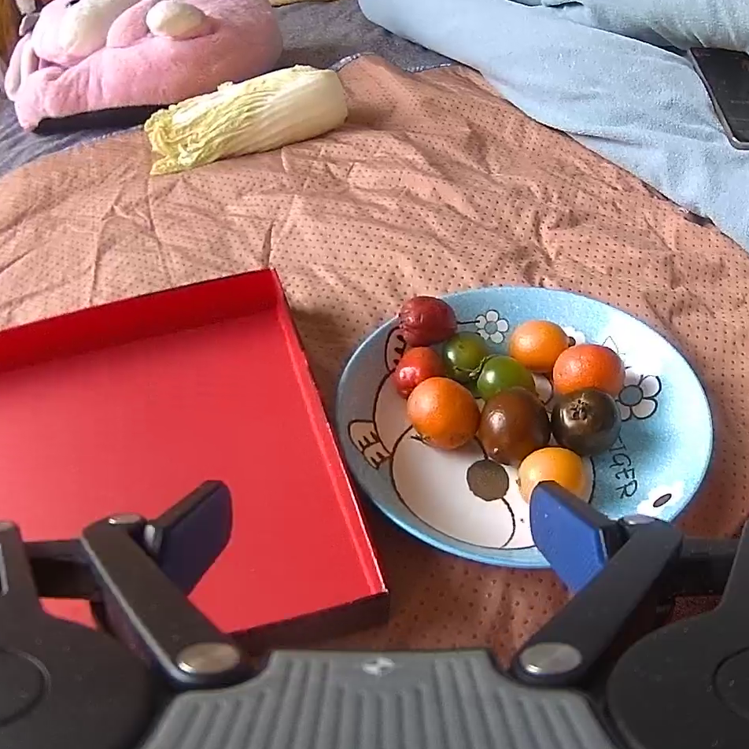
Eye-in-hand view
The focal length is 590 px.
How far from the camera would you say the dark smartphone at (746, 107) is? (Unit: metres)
~0.458 m
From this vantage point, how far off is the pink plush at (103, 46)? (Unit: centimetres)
~60.7 cm
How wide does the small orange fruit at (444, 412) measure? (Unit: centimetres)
~3.4 cm
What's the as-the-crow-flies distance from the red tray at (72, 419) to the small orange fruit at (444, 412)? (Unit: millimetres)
~225 mm
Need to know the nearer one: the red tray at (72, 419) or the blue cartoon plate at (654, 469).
the blue cartoon plate
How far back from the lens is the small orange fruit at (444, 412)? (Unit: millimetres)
~294 mm
